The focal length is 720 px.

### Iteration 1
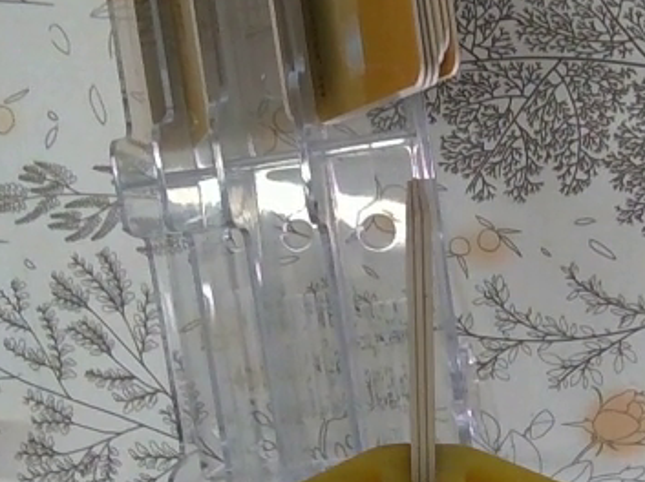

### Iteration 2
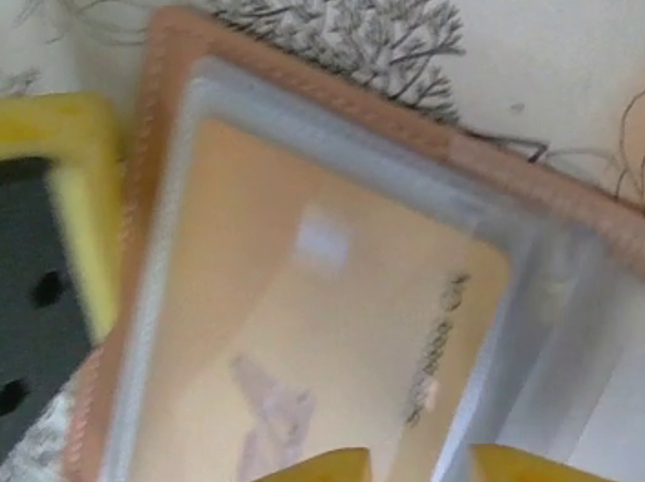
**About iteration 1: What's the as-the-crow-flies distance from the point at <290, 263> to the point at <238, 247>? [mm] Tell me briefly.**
About 17 mm.


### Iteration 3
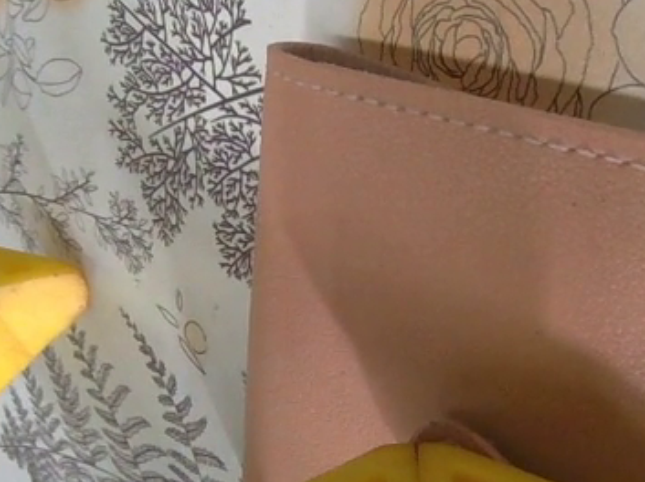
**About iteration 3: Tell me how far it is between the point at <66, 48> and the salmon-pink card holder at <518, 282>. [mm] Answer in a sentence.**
They're about 124 mm apart.

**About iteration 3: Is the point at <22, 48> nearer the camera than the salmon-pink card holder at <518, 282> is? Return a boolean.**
false

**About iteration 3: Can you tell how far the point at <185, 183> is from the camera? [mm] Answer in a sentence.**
That's 146 mm.

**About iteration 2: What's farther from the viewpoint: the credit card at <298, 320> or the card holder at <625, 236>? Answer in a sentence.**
The credit card is farther.

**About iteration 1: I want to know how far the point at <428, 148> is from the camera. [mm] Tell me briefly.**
Looks like 212 mm.

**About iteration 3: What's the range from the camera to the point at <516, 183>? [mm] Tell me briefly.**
Somewhere near 79 mm.

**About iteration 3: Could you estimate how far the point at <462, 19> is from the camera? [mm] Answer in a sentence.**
I'd say 93 mm.

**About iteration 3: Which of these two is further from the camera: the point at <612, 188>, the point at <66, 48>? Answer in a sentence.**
My answer is the point at <66, 48>.

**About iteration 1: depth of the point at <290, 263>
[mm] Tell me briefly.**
Somewhere near 227 mm.

